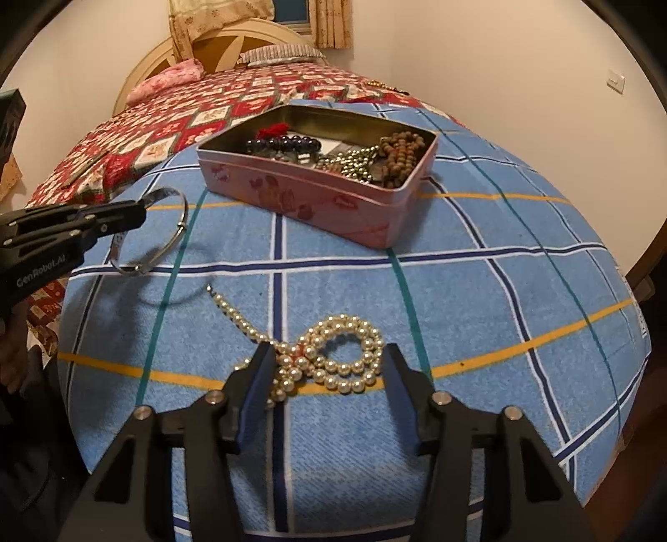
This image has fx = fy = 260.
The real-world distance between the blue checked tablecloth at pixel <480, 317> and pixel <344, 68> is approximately 97.7 inches.
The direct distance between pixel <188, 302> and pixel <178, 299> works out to 0.4 inches.
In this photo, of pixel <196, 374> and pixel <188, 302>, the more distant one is pixel <188, 302>.
